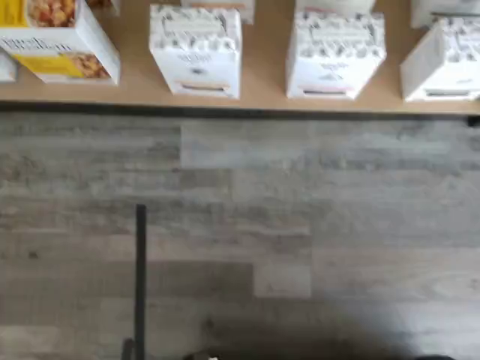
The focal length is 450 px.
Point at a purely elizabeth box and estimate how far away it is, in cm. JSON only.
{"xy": [55, 37], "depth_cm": 62.6}
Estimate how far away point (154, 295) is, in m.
0.823
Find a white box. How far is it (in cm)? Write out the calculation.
Pixel: (196, 43)
Endpoints: (150, 49), (241, 54)
Size in pixels = sqrt((241 - 150)^2 + (54 - 49)^2) = 91 px
Actual size ≈ 12.4 cm
Distance from the camera = focal length * actual size / size in pixels = 450 * 12.4 / 91 = 61.3 cm
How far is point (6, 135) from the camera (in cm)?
86.7
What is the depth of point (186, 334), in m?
0.812
